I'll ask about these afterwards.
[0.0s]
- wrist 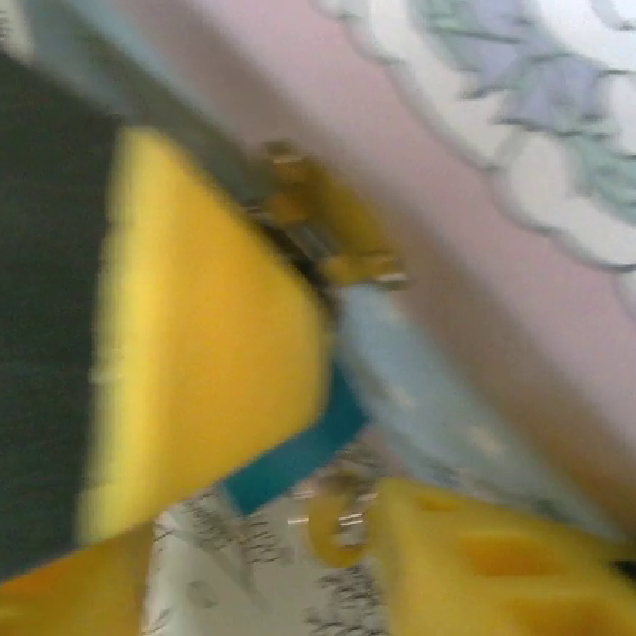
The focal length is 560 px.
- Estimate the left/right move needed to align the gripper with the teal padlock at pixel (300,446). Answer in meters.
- Right: 0.004 metres.
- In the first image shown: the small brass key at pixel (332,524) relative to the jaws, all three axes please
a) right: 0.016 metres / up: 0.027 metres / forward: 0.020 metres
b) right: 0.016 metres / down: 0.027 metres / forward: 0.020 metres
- b
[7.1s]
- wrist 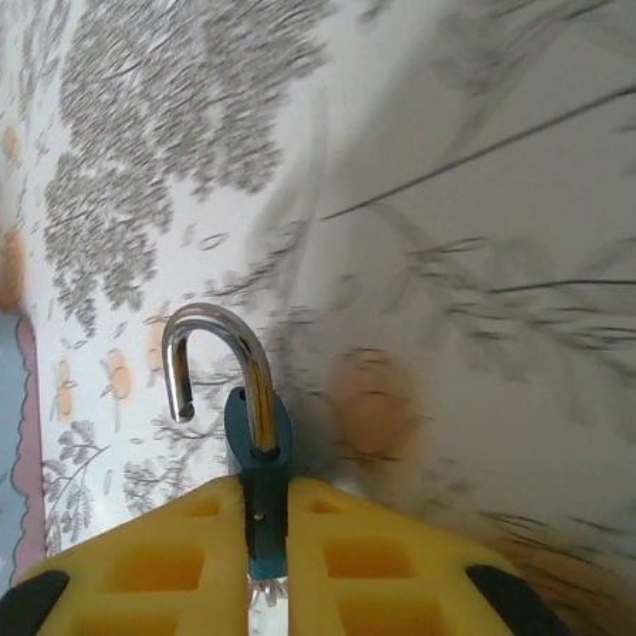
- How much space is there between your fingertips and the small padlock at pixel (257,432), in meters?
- 0.012 metres.
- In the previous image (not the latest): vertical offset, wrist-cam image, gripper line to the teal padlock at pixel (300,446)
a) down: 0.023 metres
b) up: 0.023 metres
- b
